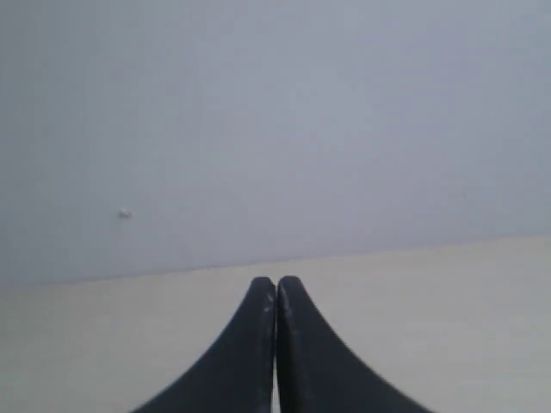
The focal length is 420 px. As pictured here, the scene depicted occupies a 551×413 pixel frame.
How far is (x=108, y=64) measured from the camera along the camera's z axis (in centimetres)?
60.7

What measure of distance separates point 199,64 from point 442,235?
1.408 ft

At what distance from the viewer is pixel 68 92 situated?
64.0 centimetres

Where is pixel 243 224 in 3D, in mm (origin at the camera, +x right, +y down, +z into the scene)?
(-51, 56, 693)

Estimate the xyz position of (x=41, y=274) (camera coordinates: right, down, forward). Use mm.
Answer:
(-449, 164, 827)

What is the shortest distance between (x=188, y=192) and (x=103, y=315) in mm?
236

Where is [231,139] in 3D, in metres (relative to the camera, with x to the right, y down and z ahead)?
(-0.064, -0.074, 0.626)

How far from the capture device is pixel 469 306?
519 mm

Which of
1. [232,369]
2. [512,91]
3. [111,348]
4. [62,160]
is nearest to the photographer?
[232,369]

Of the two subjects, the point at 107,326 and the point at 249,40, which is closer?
the point at 249,40

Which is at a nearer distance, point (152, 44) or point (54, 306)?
point (152, 44)

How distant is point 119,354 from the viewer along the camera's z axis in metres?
0.589

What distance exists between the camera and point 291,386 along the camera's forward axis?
8.0 cm

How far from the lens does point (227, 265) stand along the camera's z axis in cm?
73.6

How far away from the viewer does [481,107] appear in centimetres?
54.1

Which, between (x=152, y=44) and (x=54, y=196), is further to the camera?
(x=54, y=196)

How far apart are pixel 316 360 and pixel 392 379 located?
42.9 cm

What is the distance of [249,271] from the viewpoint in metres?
0.694

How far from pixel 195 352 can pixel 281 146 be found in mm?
303

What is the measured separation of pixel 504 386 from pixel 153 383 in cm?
39.1

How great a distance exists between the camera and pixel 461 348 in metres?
0.467

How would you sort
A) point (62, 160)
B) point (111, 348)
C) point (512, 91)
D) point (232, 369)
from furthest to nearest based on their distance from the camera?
point (62, 160) → point (111, 348) → point (512, 91) → point (232, 369)

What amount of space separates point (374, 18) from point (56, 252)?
677 millimetres
